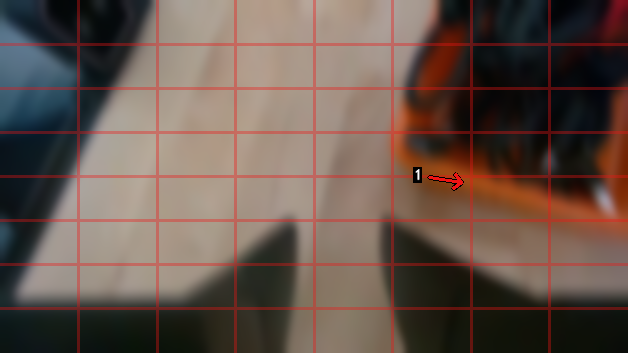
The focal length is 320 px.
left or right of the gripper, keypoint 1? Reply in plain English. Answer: Keypoint 1 lies to the gripper's right.
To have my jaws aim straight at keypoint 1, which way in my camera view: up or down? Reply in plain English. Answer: Judging by the wrist camera, the tool tip reaches alignment with keypoint 1 by moving up.
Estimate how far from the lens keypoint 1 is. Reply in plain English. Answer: Measured from the camera, keypoint 1 is 0.103 m away.
